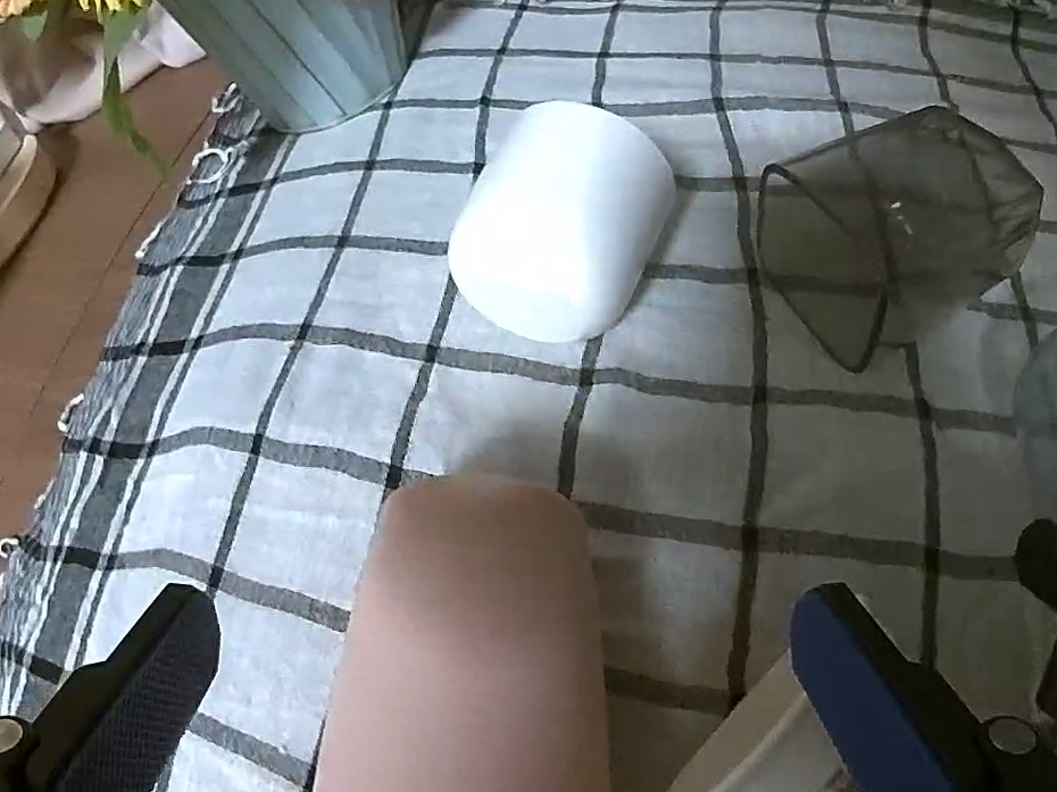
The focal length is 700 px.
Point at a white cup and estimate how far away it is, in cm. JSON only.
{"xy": [565, 217], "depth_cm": 21.4}
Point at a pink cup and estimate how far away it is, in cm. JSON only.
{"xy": [468, 700], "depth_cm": 13.7}
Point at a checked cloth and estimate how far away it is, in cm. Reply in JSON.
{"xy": [286, 416], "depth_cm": 26.3}
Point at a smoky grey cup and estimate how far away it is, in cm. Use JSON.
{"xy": [900, 223], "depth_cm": 19.0}
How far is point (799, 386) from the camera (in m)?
0.221
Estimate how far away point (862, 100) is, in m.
0.286
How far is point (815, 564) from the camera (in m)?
0.191
